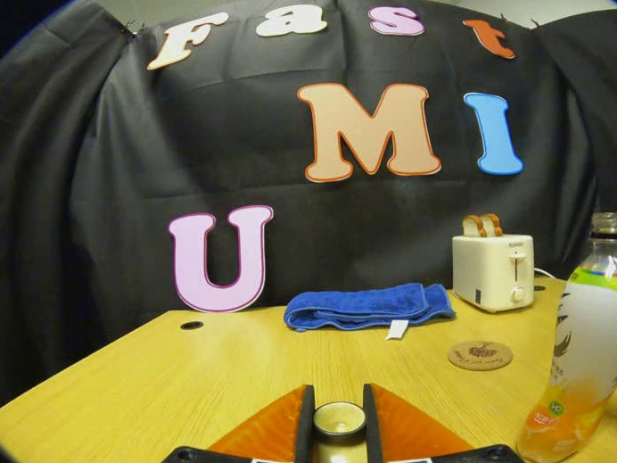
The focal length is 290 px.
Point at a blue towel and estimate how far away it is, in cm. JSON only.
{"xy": [354, 310], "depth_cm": 53.2}
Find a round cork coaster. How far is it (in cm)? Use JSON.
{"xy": [477, 355], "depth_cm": 32.0}
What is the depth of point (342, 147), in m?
0.656
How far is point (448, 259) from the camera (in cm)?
68.6
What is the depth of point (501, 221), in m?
0.649
